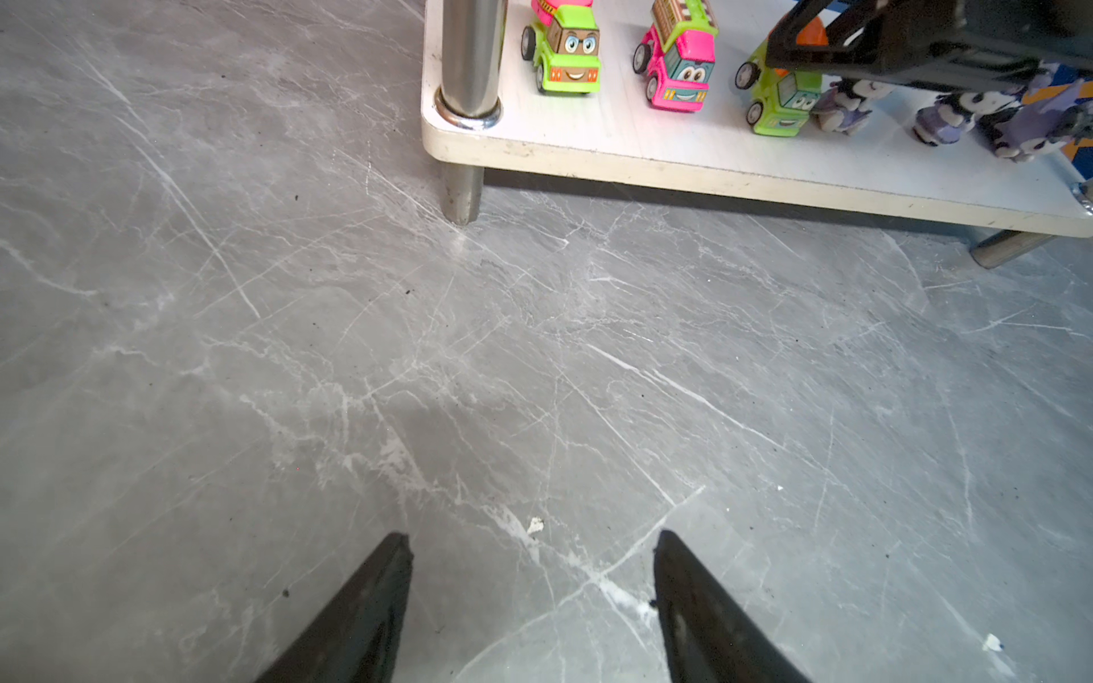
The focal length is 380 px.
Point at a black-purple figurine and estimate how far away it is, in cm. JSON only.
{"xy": [844, 107], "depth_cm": 22.9}
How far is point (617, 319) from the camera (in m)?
0.226
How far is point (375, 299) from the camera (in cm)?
19.8
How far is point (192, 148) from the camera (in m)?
0.210
